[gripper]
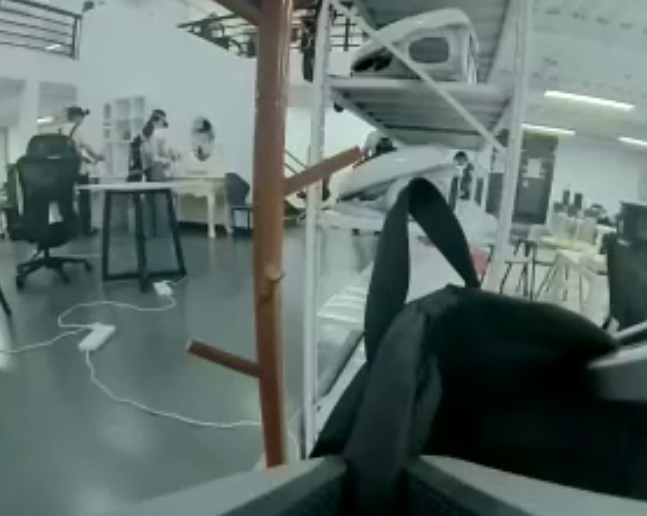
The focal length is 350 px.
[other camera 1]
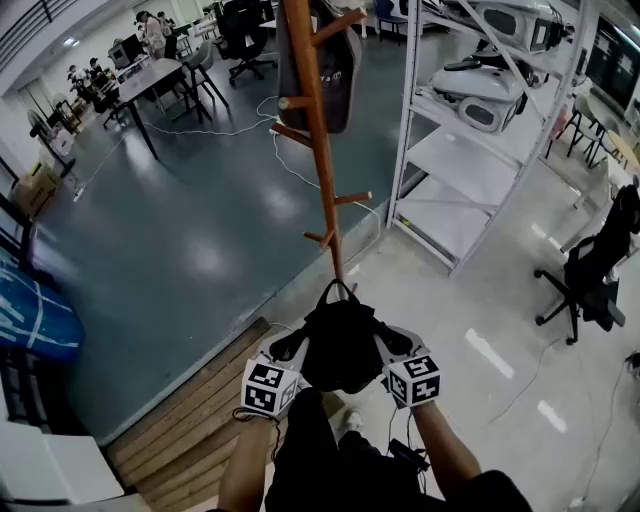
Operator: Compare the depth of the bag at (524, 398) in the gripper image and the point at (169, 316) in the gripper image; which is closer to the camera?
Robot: the bag at (524, 398) in the gripper image
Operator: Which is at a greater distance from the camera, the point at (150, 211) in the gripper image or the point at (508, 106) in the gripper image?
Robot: the point at (150, 211) in the gripper image
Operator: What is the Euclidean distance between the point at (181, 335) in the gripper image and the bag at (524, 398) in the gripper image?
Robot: 201 centimeters
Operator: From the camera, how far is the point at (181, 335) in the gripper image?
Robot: 191 centimeters
